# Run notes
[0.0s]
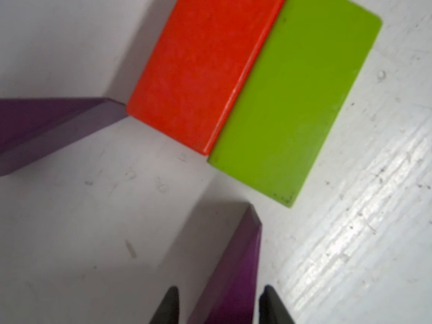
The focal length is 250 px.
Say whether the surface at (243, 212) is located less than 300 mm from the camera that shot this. Yep.
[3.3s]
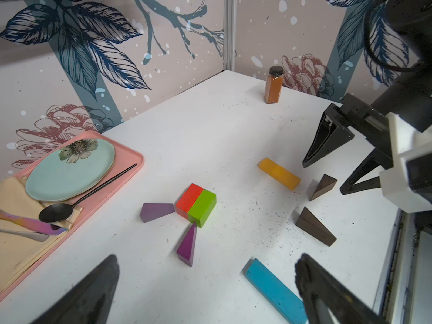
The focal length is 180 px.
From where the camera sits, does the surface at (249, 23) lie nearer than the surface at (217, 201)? Nope.
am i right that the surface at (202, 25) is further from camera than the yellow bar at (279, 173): Yep.
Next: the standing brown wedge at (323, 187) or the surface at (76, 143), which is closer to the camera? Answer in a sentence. Of the two, the standing brown wedge at (323, 187) and the surface at (76, 143), the one nearest the camera is the standing brown wedge at (323, 187).
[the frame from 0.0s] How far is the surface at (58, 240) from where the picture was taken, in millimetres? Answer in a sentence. The surface at (58, 240) has a depth from the camera of 111 mm.
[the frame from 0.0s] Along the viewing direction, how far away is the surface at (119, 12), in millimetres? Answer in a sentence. The distance between the camera and the surface at (119, 12) comes out to 104 mm.
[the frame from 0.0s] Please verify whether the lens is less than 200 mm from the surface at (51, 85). Yep.
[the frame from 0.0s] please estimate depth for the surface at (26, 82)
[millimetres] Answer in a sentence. The surface at (26, 82) has a depth from the camera of 107 mm.
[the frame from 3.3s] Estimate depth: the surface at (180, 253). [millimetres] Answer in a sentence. The surface at (180, 253) lies at roughly 291 mm from the camera.
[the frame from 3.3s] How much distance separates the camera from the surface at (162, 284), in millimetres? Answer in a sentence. The distance between the camera and the surface at (162, 284) comes out to 287 mm.
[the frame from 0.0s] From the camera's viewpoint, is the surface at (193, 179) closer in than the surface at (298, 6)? Nope.
